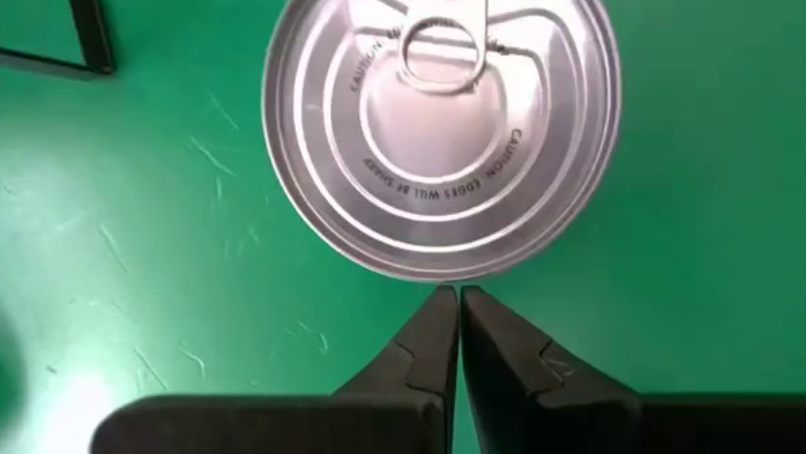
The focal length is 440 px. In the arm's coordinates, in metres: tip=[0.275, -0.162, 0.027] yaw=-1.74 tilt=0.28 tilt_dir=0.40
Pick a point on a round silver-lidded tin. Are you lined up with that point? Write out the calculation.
Round silver-lidded tin: at (442, 122)
Going straight down, the gripper lands at: (465, 273)
Offset right in the image: about -0.005 m
Offset up in the image: about 0.046 m
Image right, in the arm's axes = (cos(yaw), sin(yaw)) = (cos(-1.74), sin(-1.74)) = (-0.168, -0.986)
Image up, in the arm's axes = (-sin(yaw), cos(yaw)) = (0.986, -0.168)
Move = offset right * image right + offset up * image up = -0.005 * (-0.168, -0.986) + 0.046 * (0.986, -0.168) = (0.046, -0.003) m
Target = tip + move = (0.275, -0.162) + (0.046, -0.003) = (0.321, -0.165) m
Length of the move = sqrt(0.046^2 + (-0.003)^2) = 0.046 m
Lined up (within 0.02 m)? 0.046 >= 0.02, so no
